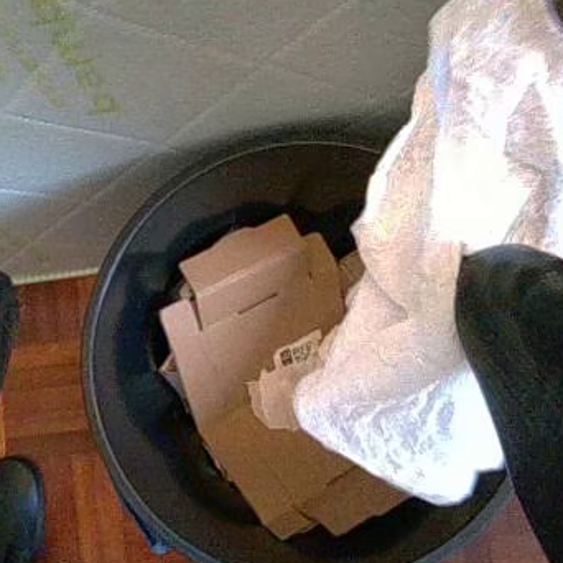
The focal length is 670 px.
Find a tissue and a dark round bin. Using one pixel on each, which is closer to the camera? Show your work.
Tissue: pixel (483, 172), depth: about 11.2 cm
Dark round bin: pixel (175, 499), depth: about 46.1 cm
Comparison: 11.2 < 46.1
Closer to the camera: tissue
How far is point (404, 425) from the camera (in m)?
0.124
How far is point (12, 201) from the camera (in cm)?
49.8
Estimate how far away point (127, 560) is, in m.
0.704
